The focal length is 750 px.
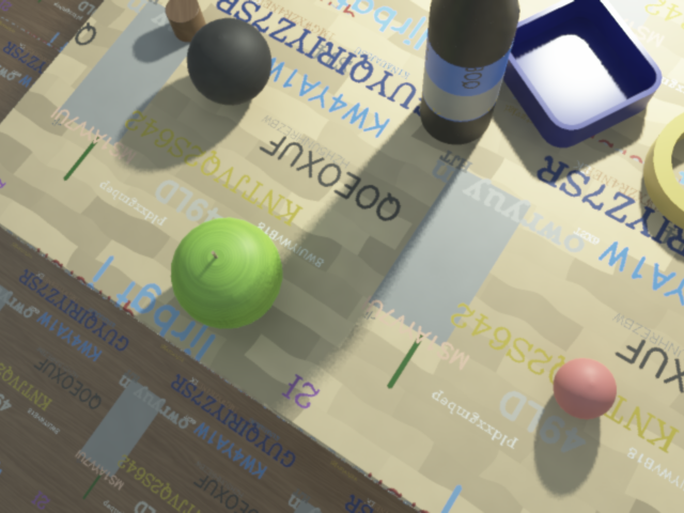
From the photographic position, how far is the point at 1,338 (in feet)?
4.596

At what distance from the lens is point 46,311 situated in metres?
1.413

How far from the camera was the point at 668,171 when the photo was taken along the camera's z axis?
0.582 meters

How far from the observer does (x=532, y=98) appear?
60.5cm

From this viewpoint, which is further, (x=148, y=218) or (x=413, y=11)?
(x=413, y=11)

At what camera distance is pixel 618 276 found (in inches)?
22.92

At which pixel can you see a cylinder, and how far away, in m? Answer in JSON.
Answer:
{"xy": [185, 18], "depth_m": 0.645}

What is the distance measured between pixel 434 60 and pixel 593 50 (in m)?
0.189

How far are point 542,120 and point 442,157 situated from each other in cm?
8.4

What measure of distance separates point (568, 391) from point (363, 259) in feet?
0.599

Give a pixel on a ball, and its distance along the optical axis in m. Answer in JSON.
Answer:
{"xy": [585, 388], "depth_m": 0.515}

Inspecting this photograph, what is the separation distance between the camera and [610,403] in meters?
0.521

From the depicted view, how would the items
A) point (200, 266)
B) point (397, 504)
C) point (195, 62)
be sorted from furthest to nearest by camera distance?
point (397, 504) > point (195, 62) > point (200, 266)

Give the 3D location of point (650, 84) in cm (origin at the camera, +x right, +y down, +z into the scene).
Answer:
(25.0, -13.9, 61.4)

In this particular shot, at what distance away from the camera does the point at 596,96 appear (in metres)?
0.628

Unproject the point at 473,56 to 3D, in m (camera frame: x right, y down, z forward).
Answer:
(0.088, -0.134, 0.502)

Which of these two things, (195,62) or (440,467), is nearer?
(440,467)

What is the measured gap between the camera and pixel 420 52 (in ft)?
2.148

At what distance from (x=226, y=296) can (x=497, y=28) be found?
25.5cm
